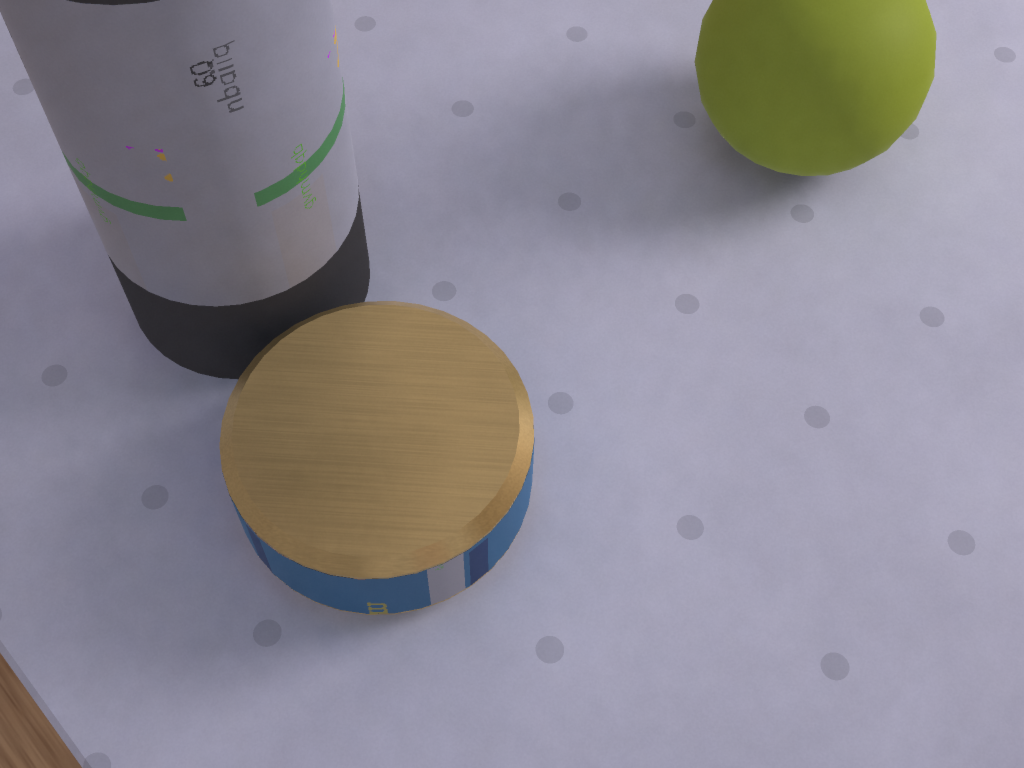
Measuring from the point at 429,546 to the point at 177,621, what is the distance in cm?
7.9

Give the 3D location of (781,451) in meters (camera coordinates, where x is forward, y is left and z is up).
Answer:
(0.381, -0.080, -0.020)

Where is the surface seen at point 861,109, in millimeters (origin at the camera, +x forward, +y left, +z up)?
(385, -105, 82)

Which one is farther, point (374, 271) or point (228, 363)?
point (374, 271)

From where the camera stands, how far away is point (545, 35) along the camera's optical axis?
18.36 inches

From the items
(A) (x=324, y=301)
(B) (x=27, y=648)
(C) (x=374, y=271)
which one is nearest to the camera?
(B) (x=27, y=648)

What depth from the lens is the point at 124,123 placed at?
0.294 m

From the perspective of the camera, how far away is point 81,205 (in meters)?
0.425

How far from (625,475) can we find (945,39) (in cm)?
21.7

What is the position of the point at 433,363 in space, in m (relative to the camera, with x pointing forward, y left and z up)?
(0.354, 0.022, 0.006)

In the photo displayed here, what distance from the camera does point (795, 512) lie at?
0.371m

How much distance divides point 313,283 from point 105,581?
0.333ft

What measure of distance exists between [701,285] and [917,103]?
0.086 meters

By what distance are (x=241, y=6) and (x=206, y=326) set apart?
116 mm

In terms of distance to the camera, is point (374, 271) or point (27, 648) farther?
point (374, 271)

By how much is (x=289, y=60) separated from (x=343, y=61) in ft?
0.546

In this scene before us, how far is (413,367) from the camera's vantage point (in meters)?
0.353

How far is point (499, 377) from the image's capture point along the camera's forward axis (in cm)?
35.2

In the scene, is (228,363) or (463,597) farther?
(228,363)

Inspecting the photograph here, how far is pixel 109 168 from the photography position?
1.022ft

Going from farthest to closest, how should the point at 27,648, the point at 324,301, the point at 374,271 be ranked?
1. the point at 374,271
2. the point at 324,301
3. the point at 27,648

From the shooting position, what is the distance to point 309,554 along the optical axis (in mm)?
327

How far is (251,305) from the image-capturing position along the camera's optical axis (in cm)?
36.0
